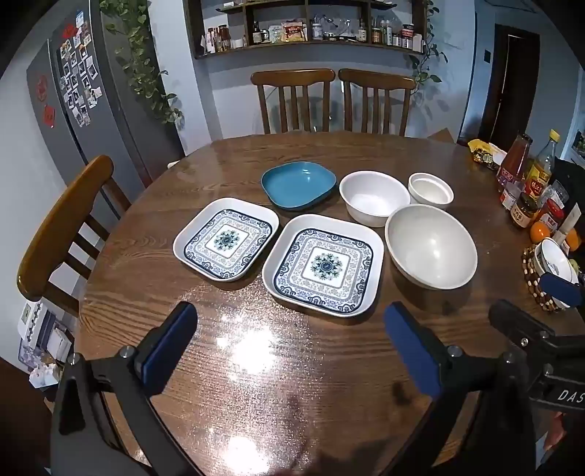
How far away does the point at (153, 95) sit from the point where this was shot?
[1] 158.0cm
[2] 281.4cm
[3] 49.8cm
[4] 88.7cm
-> [4]
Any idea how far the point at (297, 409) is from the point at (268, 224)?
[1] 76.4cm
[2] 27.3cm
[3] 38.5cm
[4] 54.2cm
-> [2]
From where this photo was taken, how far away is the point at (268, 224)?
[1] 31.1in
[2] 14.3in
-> [2]
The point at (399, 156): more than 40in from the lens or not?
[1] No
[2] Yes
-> [1]
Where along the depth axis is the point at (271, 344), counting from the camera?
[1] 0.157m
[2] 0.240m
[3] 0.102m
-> [2]
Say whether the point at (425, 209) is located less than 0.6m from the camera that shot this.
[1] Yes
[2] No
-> [1]
